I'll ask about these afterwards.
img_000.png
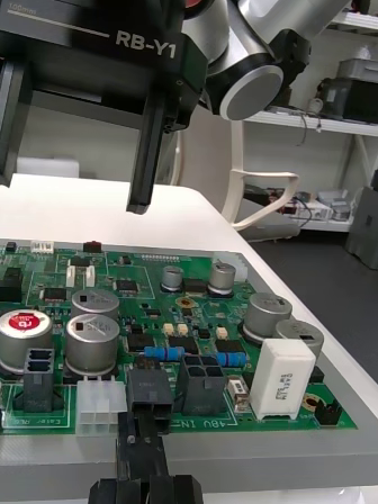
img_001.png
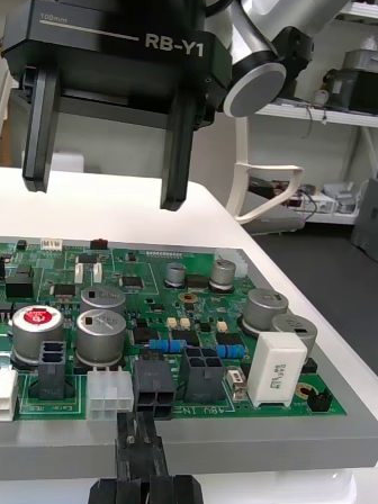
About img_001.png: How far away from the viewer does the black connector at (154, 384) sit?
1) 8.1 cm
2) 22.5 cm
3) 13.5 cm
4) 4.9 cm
3) 13.5 cm
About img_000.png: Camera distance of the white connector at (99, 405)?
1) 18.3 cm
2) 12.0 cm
2) 12.0 cm
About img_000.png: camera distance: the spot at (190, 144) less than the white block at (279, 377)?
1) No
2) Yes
1) No
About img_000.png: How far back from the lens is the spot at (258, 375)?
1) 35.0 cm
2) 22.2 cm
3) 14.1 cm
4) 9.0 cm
3) 14.1 cm
